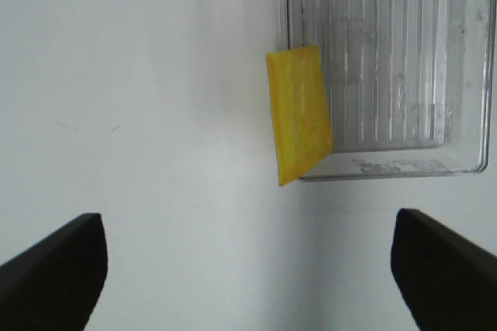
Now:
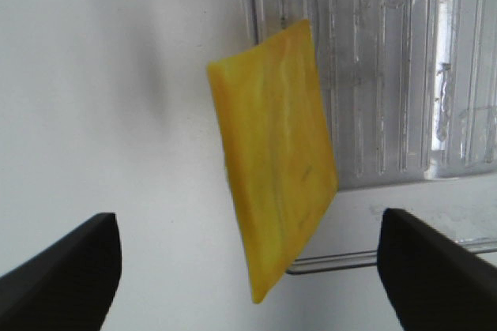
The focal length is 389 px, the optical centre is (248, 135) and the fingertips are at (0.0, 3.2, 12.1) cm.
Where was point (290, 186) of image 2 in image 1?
[301, 129]
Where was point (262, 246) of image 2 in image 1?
[285, 153]
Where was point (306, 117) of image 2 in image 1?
[314, 96]
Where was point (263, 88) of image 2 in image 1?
[291, 71]
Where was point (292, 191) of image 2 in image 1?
[303, 133]
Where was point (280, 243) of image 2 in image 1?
[294, 158]
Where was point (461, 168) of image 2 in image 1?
[413, 143]
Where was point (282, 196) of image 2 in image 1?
[297, 131]
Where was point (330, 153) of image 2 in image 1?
[328, 125]
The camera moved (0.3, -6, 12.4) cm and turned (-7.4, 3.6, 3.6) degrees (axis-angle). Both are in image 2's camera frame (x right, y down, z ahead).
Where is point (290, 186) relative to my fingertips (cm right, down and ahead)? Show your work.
Same point in image 1: (301, 129)
Lens distortion: small
Without the rotation = (301, 129) rotated by (7.4, -3.6, -3.6) degrees = (275, 76)
Shift in y = 76 - 186 = -110 px
Pixels from centre = 76 - 135 = -59 px
Depth = (focal length × move down - pixels from centre × move ahead) / shift = (389 × (-6) - (-59) × 12.4) / (-110) = (-2334 - (-731.6)) / (-110) = -1602.4 / (-110) = 14.6 cm
Right of the camera = (x - centre x) × depth / focal length = (290 - 248) × 14.6 / 389 = 1.6 cm
Down from the camera = (y - centre y) × depth / focal length = (186 - 135) × 14.6 / 389 = 1.9 cm
From the fingertips = (right, down, depth) - fingertips = (1.6, 1.9, 14.6) - (0.0, 3.2, 12.1) = (1.6, -1.3, 2.5) cm
Between the fingers? no
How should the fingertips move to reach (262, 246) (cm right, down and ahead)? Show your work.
Same point in image 1: (285, 153)
Lens distortion: small
Without the rotation = (285, 153) rotated by (7.4, -3.6, -3.6) degrees = (260, 101)
Shift in y = 101 - 246 = -145 px
Pixels from centre = 101 - 135 = -34 px
Depth = (focal length × move down - pixels from centre × move ahead) / shift = (389 × (-6) - (-34) × 12.4) / (-145) = (-2334 - (-421.6)) / (-145) = -1912.4 / (-145) = 13.2 cm
Right of the camera = (x - centre x) × depth / focal length = (262 - 248) × 13.2 / 389 = 0.5 cm
Down from the camera = (y - centre y) × depth / focal length = (246 - 135) × 13.2 / 389 = 3.8 cm
From the fingertips = (right, down, depth) - fingertips = (0.5, 3.8, 13.2) - (0.0, 3.2, 12.1) = (0.5, 0.6, 1.1) cm
Between the fingers? maybe
